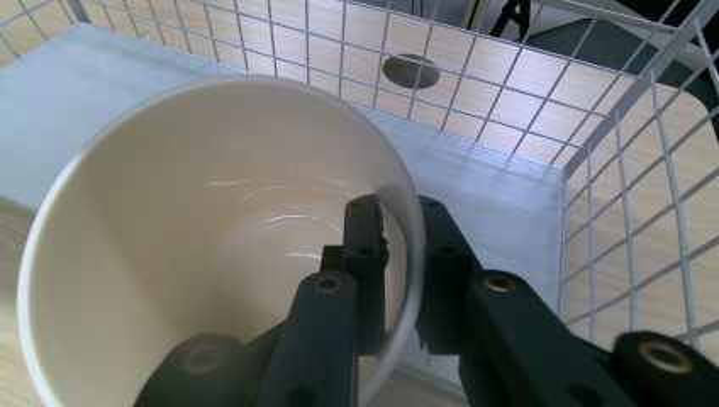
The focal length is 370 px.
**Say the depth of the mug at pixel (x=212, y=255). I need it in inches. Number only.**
6.8

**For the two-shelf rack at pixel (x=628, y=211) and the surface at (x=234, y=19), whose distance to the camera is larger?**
surface at (x=234, y=19)

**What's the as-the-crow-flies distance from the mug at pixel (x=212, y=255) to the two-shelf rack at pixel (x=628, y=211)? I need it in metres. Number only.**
0.189

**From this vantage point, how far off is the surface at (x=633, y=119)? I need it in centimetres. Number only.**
29.2

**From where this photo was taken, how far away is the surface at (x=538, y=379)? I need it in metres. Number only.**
0.049

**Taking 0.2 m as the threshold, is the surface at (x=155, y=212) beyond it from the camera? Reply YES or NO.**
NO.

